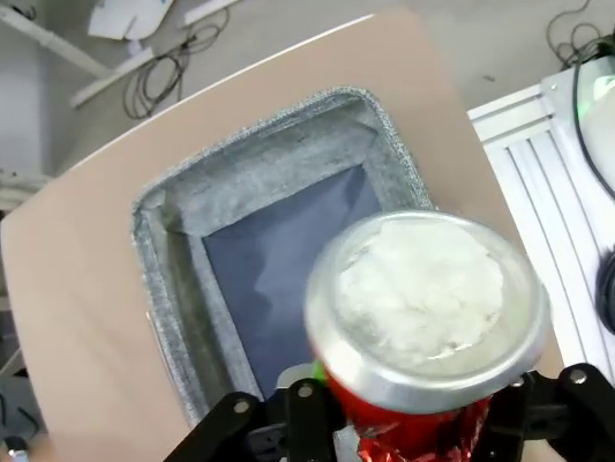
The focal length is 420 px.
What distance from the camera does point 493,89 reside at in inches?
44.90

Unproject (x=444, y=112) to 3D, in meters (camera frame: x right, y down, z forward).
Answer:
(0.119, -0.103, 0.341)

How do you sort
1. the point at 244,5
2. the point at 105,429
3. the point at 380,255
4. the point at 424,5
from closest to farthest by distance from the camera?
the point at 380,255, the point at 105,429, the point at 424,5, the point at 244,5

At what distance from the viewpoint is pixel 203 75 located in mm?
1386

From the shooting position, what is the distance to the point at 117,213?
420 mm

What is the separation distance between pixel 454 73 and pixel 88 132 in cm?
138.5

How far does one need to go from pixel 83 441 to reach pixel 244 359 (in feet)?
0.858

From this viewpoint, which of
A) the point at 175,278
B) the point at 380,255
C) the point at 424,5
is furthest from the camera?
the point at 424,5

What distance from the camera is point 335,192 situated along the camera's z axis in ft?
1.154

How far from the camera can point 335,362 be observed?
89 mm

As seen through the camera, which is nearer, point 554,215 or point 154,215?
point 154,215

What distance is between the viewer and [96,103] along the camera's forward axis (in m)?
1.512

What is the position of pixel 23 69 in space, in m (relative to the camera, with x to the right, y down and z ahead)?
(-1.359, -0.752, 1.563)

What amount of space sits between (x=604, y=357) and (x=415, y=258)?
0.470 m

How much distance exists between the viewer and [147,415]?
0.389 meters

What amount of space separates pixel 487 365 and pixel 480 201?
0.893ft

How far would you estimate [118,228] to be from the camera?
418 millimetres

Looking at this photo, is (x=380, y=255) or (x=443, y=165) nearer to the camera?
(x=380, y=255)

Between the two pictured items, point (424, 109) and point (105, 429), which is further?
point (105, 429)

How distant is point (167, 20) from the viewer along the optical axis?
1.463m

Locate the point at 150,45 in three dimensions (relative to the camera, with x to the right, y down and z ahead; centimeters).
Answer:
(-62.8, -72.8, 146.8)

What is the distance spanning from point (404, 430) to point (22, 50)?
2.261m

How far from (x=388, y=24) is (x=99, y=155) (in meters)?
0.341
